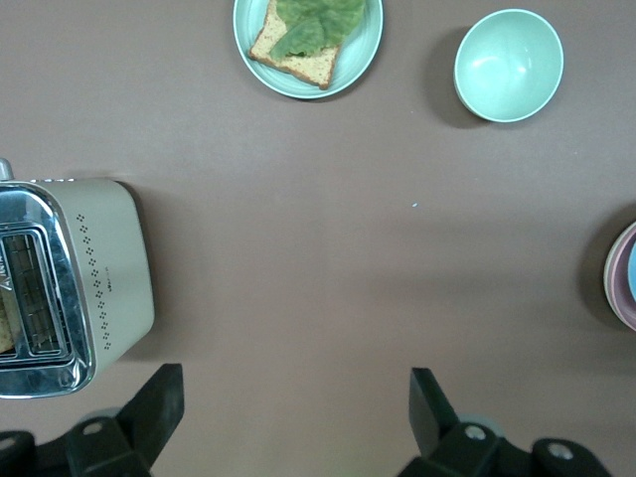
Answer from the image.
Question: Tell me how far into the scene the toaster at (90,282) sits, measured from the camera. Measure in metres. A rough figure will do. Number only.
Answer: 0.45

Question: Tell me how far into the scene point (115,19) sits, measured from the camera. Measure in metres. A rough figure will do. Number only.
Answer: 0.54

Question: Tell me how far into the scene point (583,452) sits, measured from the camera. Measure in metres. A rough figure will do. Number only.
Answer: 0.10

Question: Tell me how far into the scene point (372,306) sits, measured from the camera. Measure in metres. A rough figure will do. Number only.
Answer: 0.60

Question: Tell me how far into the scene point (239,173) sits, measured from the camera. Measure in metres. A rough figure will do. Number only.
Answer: 0.57

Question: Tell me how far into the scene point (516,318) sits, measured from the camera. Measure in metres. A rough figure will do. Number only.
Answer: 0.59

